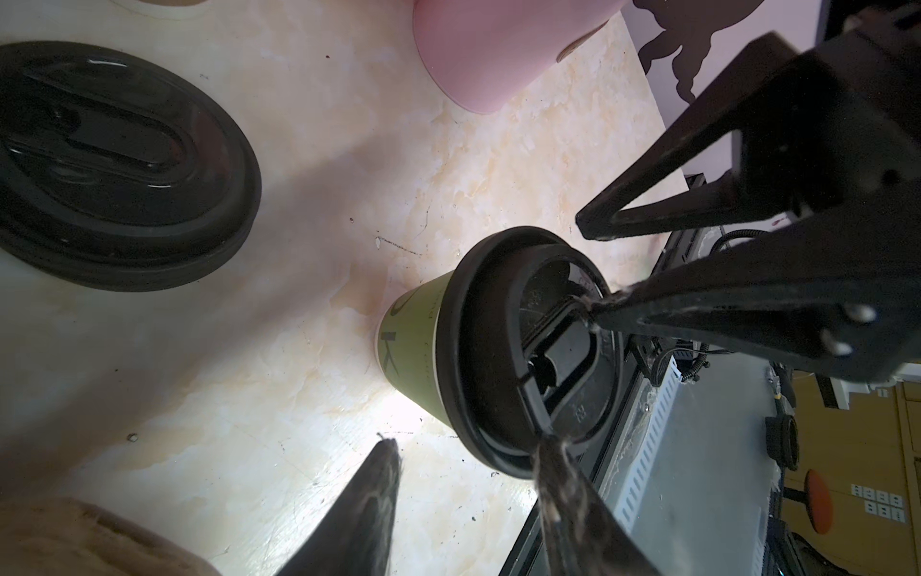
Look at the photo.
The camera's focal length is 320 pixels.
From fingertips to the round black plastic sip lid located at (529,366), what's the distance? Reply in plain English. It's 0.033 meters.
